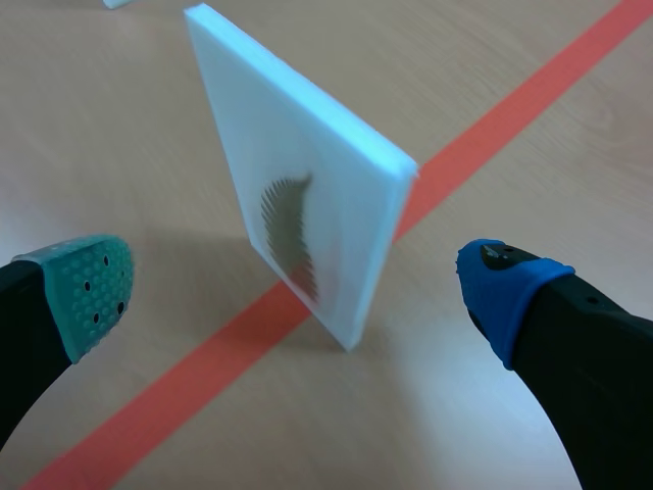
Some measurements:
**Question:** How far back from the lens is the tape seen at [205, 357] in centimetres?
**Answer:** 16.2

**Question:** Would you say the spot at [550, 160] or the spot at [112, 47] is farther from the camera?
**Answer:** spot at [112, 47]

**Question:** In three-dimensional space, how far apart are the spot at [60, 308] and the tape seen at [205, 357] in centimetres?
**Answer:** 8.3

**Question:** The spot at [443, 37] further away than the spot at [225, 287]? Yes or no?
**Answer:** Yes.

**Question:** Distance, the spot at [443, 37] to the spot at [315, 25] in centimetres?
**Answer:** 8.2

